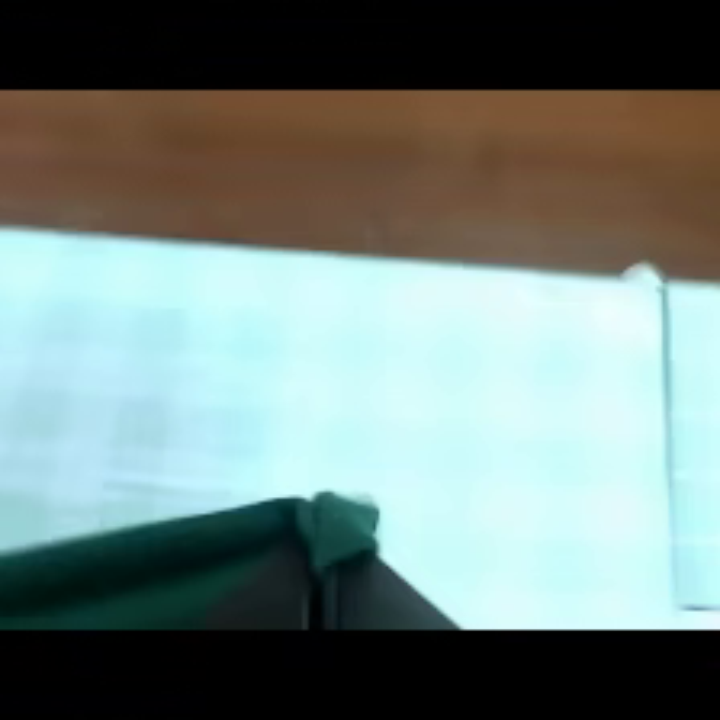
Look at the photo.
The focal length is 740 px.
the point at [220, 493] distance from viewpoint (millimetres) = 548
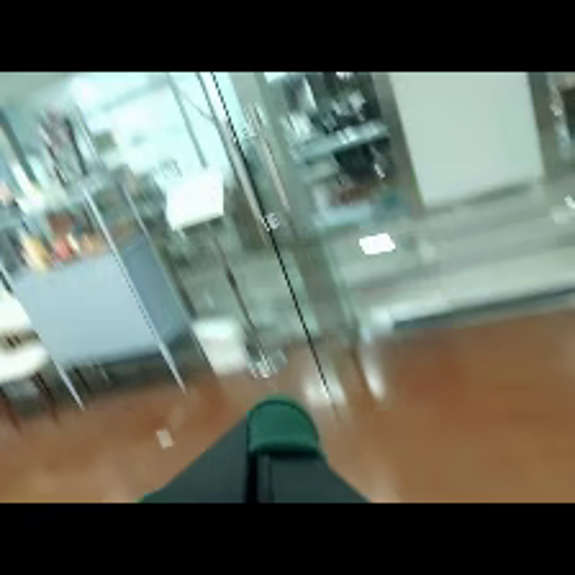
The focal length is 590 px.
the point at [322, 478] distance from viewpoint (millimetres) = 145
